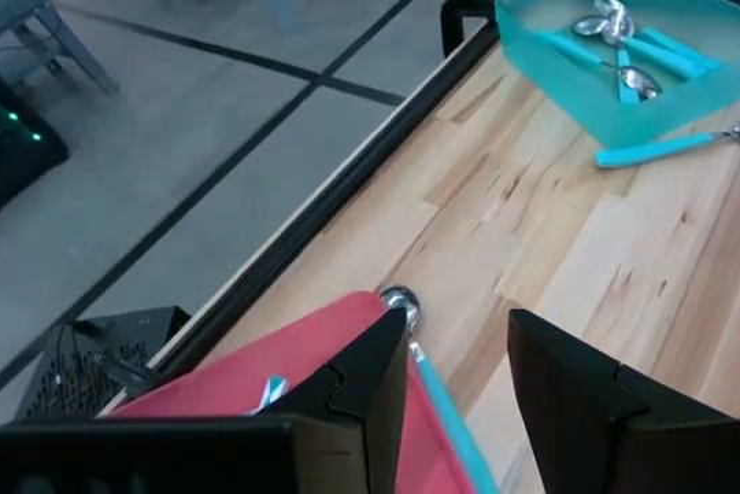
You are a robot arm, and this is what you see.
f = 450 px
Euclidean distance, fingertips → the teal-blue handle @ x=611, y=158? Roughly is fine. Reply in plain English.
The teal-blue handle @ x=611, y=158 sits 15 in from the gripper's fingertips.
